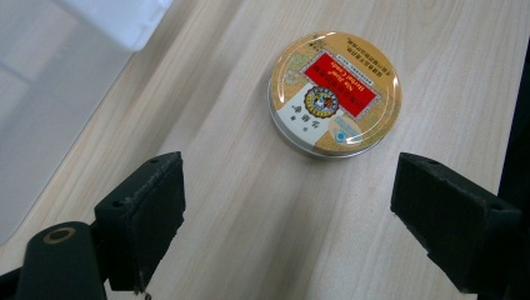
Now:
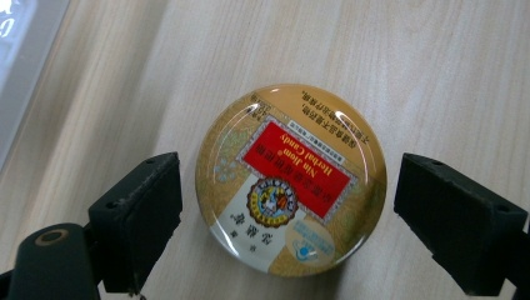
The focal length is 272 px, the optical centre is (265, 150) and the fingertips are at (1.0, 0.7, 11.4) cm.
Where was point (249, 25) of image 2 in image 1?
[309, 3]
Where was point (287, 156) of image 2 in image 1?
[334, 75]
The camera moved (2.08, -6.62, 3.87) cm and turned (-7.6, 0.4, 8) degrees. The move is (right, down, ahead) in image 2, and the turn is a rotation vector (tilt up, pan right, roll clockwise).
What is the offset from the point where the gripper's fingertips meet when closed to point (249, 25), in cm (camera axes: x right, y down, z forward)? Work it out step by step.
Same point in image 1: (309, 3)
Lens distortion: small
Without the rotation = (309, 3) rotated by (7.6, -0.4, -8) degrees = (285, -52)
Shift in y = -52 - 25 = -77 px
Pixels from centre = -52 - 150 = -202 px
Depth = (focal length * move down - pixels from centre * move ahead) / shift = (272 * (-6.62) - (-202) * 3.87) / (-77) = (-1800.64 - (-781.74)) / (-77) = -1018.9 / (-77) = 13.2 cm
Right of the camera = (x - centre x) * depth / focal length = (249 - 265) * 13.2 / 272 = -0.8 cm
Down from the camera = (y - centre y) * depth / focal length = (25 - 150) * 13.2 / 272 = -6.1 cm
Offset = (right, down, depth) - fingertips = (-0.8, -6.1, 13.2) - (1.0, 0.7, 11.4) = (-1.8, -6.8, 1.8) cm
Between the fingers? no
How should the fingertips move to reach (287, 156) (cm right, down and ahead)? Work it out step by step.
Same point in image 1: (334, 75)
Lens distortion: small
Without the rotation = (334, 75) rotated by (7.6, -0.4, -8) degrees = (321, 25)
Shift in y = 25 - 156 = -131 px
Pixels from centre = 25 - 150 = -125 px
Depth = (focal length * move down - pixels from centre * move ahead) / shift = (272 * (-6.62) - (-125) * 3.87) / (-131) = (-1800.64 - (-483.75)) / (-131) = -1316.89 / (-131) = 10.1 cm
Right of the camera = (x - centre x) * depth / focal length = (287 - 265) * 10.1 / 272 = 0.8 cm
Down from the camera = (y - centre y) * depth / focal length = (156 - 150) * 10.1 / 272 = 0.2 cm
Offset = (right, down, depth) - fingertips = (0.8, 0.2, 10.1) - (1.0, 0.7, 11.4) = (-0.2, -0.5, -1.3) cm
Between the fingers? yes
